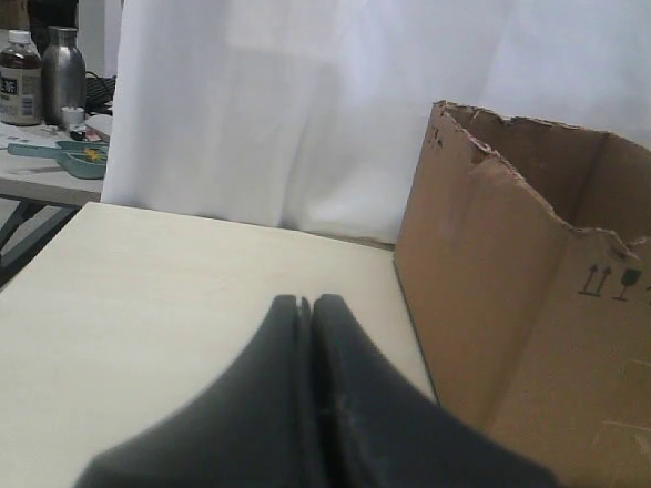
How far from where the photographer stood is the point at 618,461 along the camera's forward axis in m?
0.391

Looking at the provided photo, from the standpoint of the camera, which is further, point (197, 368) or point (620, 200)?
point (620, 200)

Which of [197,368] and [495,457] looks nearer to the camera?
[495,457]

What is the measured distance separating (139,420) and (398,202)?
416mm

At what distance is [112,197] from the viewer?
0.679 meters

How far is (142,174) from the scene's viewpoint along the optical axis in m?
0.667

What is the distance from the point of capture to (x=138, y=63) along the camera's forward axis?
0.601 m

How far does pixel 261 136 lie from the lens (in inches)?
25.78

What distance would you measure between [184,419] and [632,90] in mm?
694

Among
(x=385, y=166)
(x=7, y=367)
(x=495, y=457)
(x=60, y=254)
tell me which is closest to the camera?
(x=495, y=457)

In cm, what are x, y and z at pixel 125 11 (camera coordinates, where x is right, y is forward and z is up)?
(-21.5, 57.5, 25.0)

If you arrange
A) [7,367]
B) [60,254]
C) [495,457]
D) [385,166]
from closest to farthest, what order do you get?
[495,457], [7,367], [60,254], [385,166]

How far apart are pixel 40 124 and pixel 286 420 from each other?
1133 mm

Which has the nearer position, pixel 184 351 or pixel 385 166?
pixel 184 351

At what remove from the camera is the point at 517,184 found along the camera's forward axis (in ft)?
1.181

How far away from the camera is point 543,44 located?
602 millimetres

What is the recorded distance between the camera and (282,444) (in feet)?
0.207

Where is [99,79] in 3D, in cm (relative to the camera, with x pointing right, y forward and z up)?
(-49.9, 118.6, 36.4)

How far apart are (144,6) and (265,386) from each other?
1.951 ft

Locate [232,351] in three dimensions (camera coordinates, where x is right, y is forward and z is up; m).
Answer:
(-0.077, 0.455, -0.088)

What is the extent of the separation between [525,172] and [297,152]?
0.263 meters

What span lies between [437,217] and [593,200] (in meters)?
0.207

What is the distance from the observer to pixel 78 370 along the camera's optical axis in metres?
0.420
